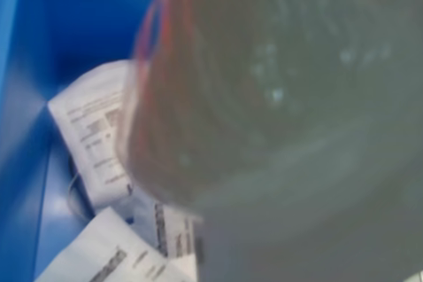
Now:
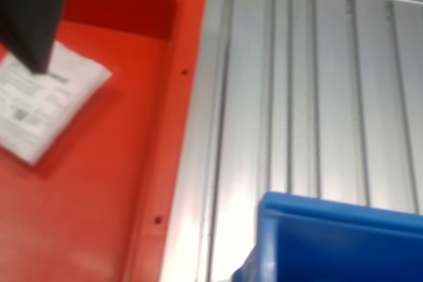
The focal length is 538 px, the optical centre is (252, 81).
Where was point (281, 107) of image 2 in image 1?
out of view
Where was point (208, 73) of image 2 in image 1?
out of view
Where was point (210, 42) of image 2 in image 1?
out of view
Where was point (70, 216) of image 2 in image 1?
out of view
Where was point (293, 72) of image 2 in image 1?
out of view
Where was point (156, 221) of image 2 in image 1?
out of view
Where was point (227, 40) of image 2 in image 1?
out of view
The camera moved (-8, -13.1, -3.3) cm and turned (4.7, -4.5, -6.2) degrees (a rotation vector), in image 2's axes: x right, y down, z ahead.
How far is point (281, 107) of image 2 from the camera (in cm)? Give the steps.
Same point in image 1: out of view, so can't triangulate
Depth by eye ≈ 45.3 cm
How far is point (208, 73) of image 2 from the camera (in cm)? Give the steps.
Same point in image 1: out of view, so can't triangulate
Depth by eye ≈ 45.9 cm
